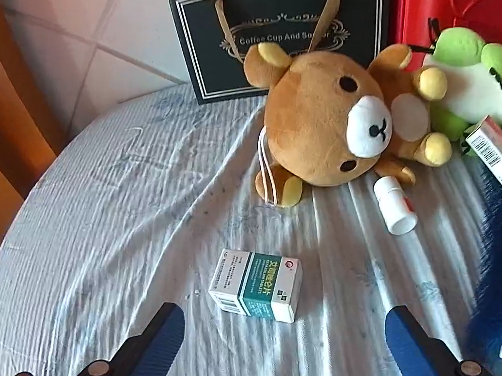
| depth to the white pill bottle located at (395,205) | 23.7 cm |
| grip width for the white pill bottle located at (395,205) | 2.6 cm |
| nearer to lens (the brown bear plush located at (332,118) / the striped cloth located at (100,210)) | The brown bear plush |
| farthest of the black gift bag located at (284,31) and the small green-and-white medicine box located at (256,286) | The black gift bag |
